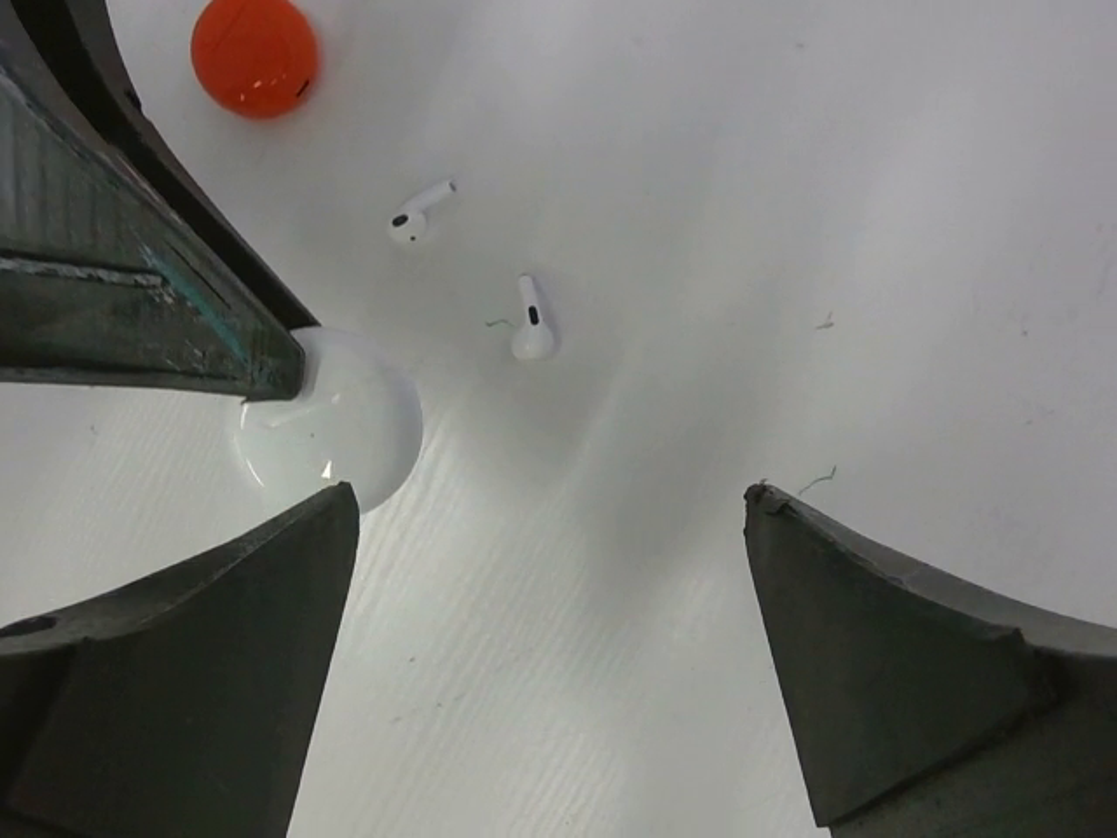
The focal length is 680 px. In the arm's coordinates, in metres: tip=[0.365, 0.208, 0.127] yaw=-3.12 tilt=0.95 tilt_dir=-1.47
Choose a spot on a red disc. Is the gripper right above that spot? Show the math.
Red disc: pixel (253, 51)
Where the gripper would land: (581, 482)
Offset right in the image ≈ -0.125 m
Offset up in the image ≈ 0.166 m
Image right, in the arm's axes = (cos(yaw), sin(yaw)) = (cos(-3.12), sin(-3.12)) = (-1.000, -0.022)
Image up, in the arm's axes = (-sin(yaw), cos(yaw)) = (0.022, -1.000)
Move = offset right × image right + offset up × image up = -0.125 × (-1.000, -0.022) + 0.166 × (0.022, -1.000) = (0.129, -0.163) m
New position = tip + move = (0.365, 0.208) + (0.129, -0.163) = (0.494, 0.045) m
Length of the move = √(0.129² + (-0.163)²) = 0.208 m
Lined up (within 0.02 m)? 0.208 ≥ 0.02, so no
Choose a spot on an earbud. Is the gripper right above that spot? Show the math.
Earbud: pixel (409, 222)
Where the gripper would land: (581, 482)
Offset right in the image ≈ -0.064 m
Offset up in the image ≈ 0.097 m
Image right, in the arm's axes = (cos(yaw), sin(yaw)) = (cos(-3.12), sin(-3.12)) = (-1.000, -0.022)
Image up, in the arm's axes = (-sin(yaw), cos(yaw)) = (0.022, -1.000)
Move = offset right × image right + offset up × image up = -0.064 × (-1.000, -0.022) + 0.097 × (0.022, -1.000) = (0.066, -0.096) m
New position = tip + move = (0.365, 0.208) + (0.066, -0.096) = (0.431, 0.112) m
Length of the move = √(0.066² + (-0.096)²) = 0.116 m
Lined up (within 0.02 m)? 0.116 ≥ 0.02, so no
